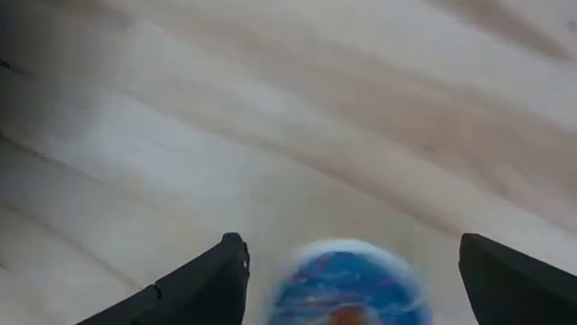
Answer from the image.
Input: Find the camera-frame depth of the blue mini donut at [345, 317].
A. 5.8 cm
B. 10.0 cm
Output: B
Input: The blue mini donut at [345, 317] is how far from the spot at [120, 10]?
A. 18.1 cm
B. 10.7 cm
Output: B
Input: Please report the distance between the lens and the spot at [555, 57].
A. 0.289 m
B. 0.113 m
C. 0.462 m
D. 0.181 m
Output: B
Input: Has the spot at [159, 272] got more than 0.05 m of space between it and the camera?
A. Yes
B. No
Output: A
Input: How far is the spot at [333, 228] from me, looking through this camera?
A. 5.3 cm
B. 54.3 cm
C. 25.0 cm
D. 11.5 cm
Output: D
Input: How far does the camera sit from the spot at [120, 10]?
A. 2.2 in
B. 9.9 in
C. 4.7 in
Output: C
